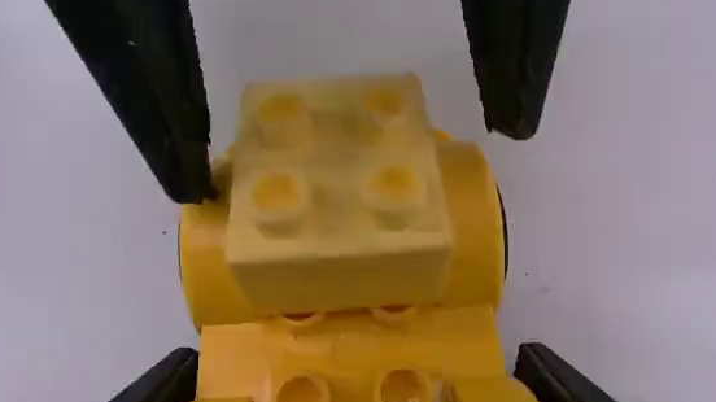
the pale yellow two-by-two brick located at (340,161) side-to-side offset: Left by 4 millimeters.
tool-frame up/down offset to the pale yellow two-by-two brick located at (340,161): Up by 41 millimeters.
